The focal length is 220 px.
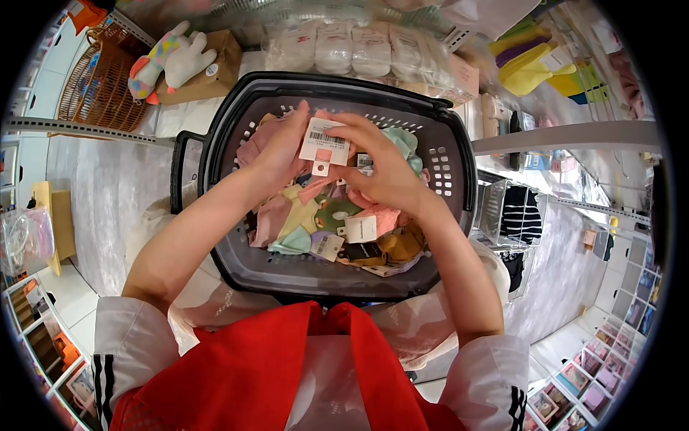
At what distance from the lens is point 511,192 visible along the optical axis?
0.601m

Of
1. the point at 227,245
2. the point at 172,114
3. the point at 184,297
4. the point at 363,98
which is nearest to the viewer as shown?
the point at 184,297

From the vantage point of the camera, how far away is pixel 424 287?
38.2 cm

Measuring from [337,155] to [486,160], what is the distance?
631 mm

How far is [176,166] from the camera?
31.5 cm

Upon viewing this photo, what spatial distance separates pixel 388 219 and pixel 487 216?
0.544m

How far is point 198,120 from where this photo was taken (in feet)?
1.776

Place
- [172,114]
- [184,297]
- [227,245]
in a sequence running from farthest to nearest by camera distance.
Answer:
[172,114], [227,245], [184,297]

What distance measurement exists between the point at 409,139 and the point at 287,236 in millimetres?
327

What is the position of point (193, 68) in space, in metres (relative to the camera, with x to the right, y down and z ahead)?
(-0.320, -0.339, 0.352)

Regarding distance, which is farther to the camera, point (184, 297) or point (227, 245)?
point (227, 245)

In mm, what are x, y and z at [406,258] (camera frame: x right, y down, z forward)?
(150, 85, 420)

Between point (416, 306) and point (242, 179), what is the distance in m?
0.324

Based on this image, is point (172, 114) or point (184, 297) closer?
point (184, 297)

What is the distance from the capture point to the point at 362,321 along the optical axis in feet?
0.741

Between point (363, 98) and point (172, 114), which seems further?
point (172, 114)

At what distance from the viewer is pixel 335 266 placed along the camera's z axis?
439 mm

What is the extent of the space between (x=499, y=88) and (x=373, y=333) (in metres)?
0.871

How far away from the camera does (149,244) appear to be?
0.185 metres

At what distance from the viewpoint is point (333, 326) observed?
0.933ft

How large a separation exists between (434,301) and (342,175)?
24.5cm

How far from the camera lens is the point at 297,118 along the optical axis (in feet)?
0.751

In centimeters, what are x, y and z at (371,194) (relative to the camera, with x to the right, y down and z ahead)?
(4.2, -2.2, 23.3)
